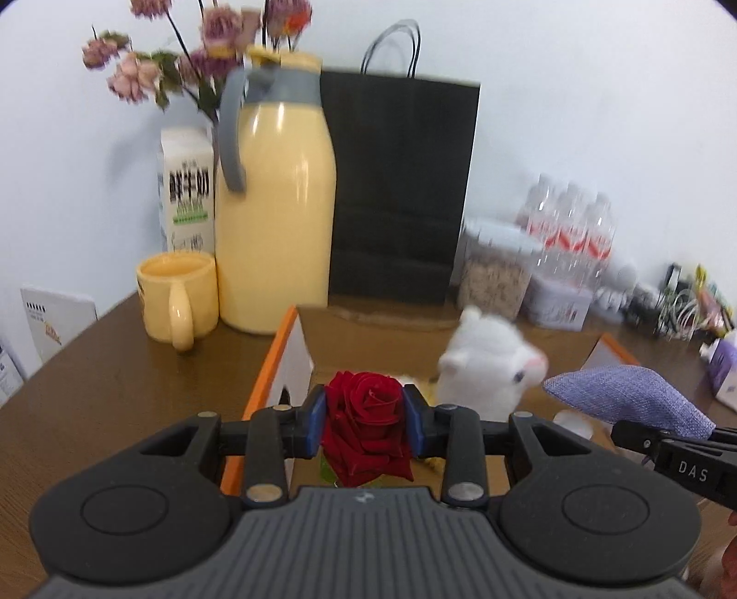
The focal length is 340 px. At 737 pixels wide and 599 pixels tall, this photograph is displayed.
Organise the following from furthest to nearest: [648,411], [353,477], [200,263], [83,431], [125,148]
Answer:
[125,148] → [200,263] → [83,431] → [648,411] → [353,477]

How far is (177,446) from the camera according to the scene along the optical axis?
0.079m

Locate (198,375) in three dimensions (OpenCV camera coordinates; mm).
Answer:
(-161, 64, 296)

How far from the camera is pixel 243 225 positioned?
32.7 centimetres

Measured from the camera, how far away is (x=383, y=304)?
1.618 ft

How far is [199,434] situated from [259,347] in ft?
0.925

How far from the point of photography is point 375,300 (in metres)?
0.503

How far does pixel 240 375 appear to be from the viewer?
1.005 feet

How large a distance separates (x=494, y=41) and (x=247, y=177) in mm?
479

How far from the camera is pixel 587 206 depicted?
1.695 ft

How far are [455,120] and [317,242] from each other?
9.59 inches

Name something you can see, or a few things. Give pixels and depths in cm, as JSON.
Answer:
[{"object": "milk carton", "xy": [186, 189], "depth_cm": 39.4}, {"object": "yellow mug", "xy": [177, 297], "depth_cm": 29.2}, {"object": "tall yellow jug", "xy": [273, 197], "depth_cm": 31.9}, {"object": "brown table", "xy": [115, 392], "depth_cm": 24.9}, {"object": "black paper bag", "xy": [400, 184], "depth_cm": 44.3}]

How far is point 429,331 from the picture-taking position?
0.305 metres

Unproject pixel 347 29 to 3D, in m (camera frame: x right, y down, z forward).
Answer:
(-0.034, -0.462, 0.432)

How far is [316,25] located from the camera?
1.407 feet

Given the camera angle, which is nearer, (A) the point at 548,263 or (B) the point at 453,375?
(B) the point at 453,375

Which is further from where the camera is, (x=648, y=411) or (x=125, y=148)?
(x=125, y=148)

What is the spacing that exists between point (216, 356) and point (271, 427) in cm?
27.1
